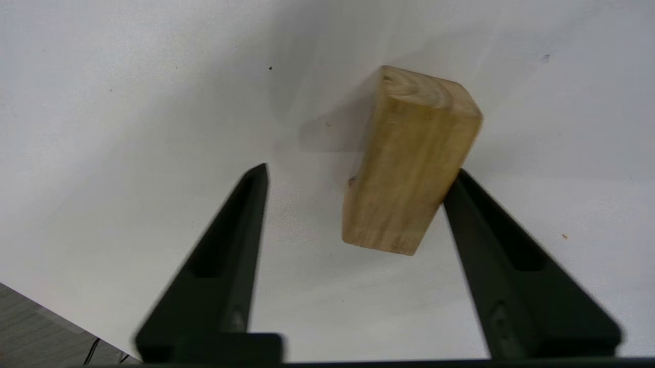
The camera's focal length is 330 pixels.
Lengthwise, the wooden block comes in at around 6.6 centimetres.
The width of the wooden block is 3.0 centimetres.
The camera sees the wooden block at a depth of 9.9 centimetres.
